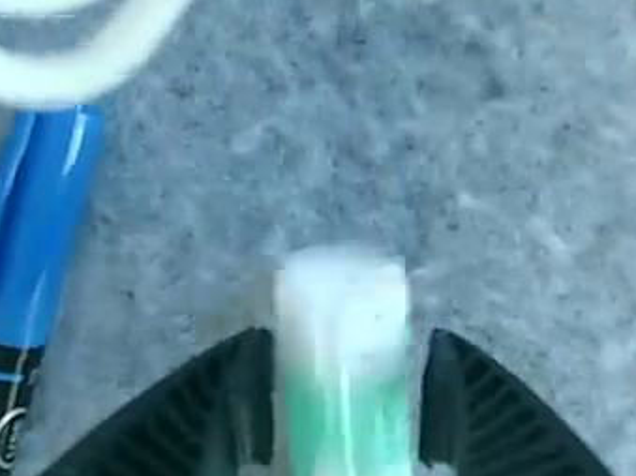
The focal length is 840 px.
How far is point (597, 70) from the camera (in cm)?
15.0
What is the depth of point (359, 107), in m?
0.144
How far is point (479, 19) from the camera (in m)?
0.146
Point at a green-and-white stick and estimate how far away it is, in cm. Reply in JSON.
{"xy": [346, 458], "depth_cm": 12.3}
